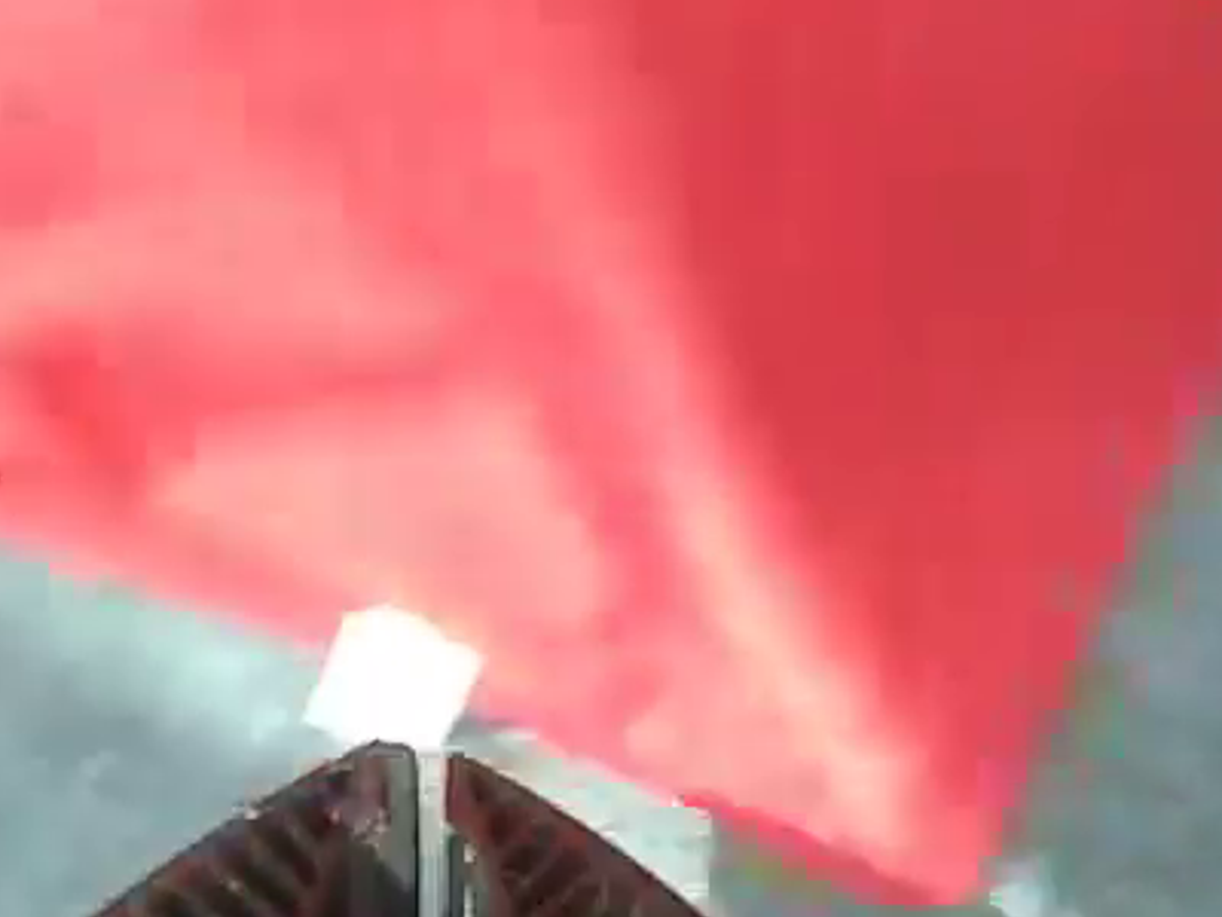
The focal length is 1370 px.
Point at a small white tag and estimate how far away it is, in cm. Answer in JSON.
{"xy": [398, 683], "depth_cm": 20.0}
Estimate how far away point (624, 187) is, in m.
0.163
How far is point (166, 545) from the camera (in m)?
0.189
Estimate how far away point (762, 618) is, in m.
0.192
